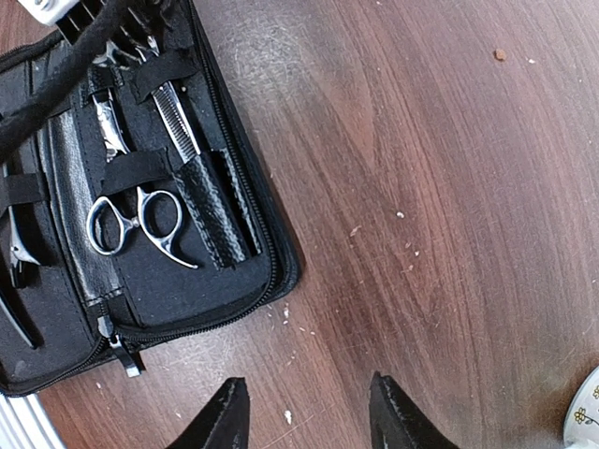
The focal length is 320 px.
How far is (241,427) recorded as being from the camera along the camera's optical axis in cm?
8.6

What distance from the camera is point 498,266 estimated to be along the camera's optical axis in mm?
156

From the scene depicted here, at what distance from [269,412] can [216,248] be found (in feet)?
0.313

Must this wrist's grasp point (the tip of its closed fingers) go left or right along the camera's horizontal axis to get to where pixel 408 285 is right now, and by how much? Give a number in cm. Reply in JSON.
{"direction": "right", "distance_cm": 5.2}

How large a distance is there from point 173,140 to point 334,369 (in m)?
0.143

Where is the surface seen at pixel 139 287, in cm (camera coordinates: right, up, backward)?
(-8.5, -3.3, -14.7)

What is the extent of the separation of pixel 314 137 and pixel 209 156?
53mm

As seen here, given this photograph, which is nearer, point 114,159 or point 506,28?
point 114,159

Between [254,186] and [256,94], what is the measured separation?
0.165 feet

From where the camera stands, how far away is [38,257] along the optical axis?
13.3cm

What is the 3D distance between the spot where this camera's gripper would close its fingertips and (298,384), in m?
0.069

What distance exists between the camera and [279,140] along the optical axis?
0.157 m

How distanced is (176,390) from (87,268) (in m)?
0.084

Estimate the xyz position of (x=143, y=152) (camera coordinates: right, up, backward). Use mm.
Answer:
(-79, 35, -141)

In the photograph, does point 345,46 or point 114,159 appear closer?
point 114,159

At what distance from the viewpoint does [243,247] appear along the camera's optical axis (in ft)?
0.478

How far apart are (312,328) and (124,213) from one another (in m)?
0.112

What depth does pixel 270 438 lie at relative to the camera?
15.2cm

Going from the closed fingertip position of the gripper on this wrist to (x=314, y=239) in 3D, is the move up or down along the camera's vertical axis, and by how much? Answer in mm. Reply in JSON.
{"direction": "up", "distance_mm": 46}

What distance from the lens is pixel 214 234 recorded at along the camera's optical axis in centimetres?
14.5

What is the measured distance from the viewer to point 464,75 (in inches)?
6.26

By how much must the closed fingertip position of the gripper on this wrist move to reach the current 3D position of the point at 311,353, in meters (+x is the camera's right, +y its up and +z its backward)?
(0.002, -0.012, -0.062)

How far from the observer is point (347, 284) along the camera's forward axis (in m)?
0.155

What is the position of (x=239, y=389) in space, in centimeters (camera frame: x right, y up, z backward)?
(-2.0, -5.2, -8.9)
